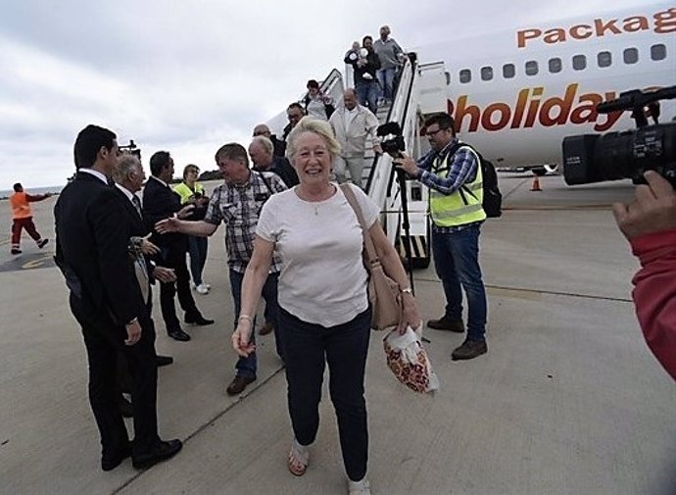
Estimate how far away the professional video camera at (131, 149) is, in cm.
395.5
